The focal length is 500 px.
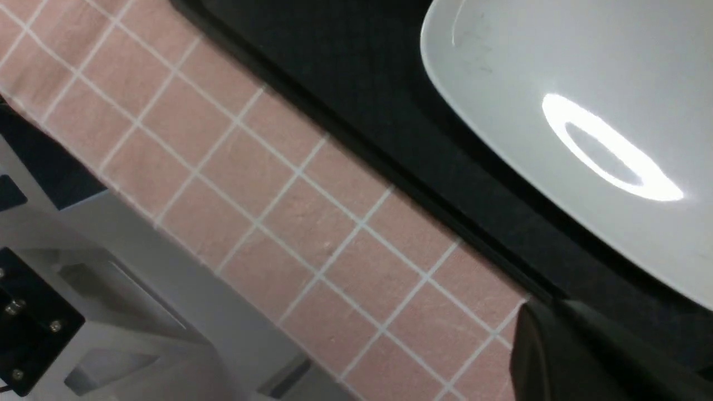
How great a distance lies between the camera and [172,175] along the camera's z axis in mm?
303

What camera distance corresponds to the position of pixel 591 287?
0.271 meters

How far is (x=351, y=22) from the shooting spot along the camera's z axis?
285mm

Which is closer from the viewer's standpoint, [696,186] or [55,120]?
[696,186]

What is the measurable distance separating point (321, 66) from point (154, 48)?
10.2cm

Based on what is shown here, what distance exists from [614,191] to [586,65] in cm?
6.7

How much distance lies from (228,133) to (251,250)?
7.0cm

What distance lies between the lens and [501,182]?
277mm

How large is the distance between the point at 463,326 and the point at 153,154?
0.682 ft

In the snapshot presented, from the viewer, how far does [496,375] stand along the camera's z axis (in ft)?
0.928

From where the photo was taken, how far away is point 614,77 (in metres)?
0.264

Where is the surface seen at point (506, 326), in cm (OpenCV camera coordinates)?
(7.7, 6.5, 28.1)

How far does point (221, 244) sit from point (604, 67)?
0.767ft

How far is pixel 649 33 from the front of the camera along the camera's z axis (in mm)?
262

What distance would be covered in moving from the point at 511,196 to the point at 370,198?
0.078 metres

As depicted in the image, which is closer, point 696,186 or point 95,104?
point 696,186

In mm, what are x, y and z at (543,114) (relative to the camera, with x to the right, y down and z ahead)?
(94, -50, 268)

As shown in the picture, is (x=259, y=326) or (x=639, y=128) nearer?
(x=639, y=128)

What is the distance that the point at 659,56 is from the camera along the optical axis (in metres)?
0.261

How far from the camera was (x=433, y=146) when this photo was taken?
0.281 meters

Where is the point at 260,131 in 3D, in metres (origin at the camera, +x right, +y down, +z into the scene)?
(-0.062, -0.046, 0.295)
